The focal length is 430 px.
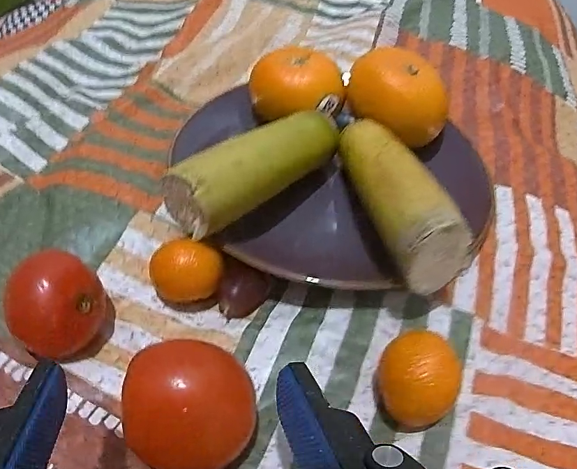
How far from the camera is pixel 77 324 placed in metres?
0.157

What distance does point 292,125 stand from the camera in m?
0.223

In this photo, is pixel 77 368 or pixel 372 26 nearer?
pixel 77 368

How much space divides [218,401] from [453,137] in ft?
0.743

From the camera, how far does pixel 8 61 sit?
1.047ft

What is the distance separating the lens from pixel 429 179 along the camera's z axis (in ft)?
0.605

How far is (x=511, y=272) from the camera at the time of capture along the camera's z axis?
213mm

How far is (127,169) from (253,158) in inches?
3.65

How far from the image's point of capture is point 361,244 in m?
0.217

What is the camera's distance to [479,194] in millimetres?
232

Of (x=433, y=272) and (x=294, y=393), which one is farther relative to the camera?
(x=433, y=272)

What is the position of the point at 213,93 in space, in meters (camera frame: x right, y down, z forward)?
(-0.054, -0.110, 0.319)

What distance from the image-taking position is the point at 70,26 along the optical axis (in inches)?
15.64

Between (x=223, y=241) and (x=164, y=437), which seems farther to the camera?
(x=223, y=241)

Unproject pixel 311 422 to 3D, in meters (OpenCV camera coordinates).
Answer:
(0.007, 0.041, 0.090)

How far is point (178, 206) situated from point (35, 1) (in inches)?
67.53

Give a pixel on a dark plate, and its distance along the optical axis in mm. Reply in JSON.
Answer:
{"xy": [328, 238], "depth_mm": 220}

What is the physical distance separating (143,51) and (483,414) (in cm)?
40.2
